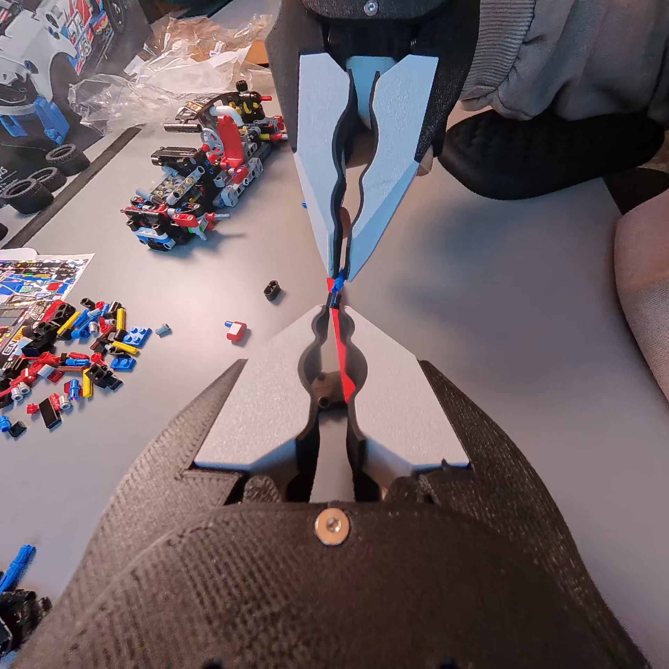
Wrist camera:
(1) Find the depth of the surface at x=9, y=647.
Options: 50 centimetres | 100 centimetres | 13 centimetres | 25 centimetres
Solution: 13 centimetres
(2) please estimate depth for the surface at x=380, y=119
Options: 21 centimetres | 13 centimetres
Solution: 13 centimetres
(3) Order the surface at x=402, y=215 and the surface at x=10, y=558 by distance to the camera: which is closest?
Options: the surface at x=10, y=558 | the surface at x=402, y=215
Solution: the surface at x=10, y=558
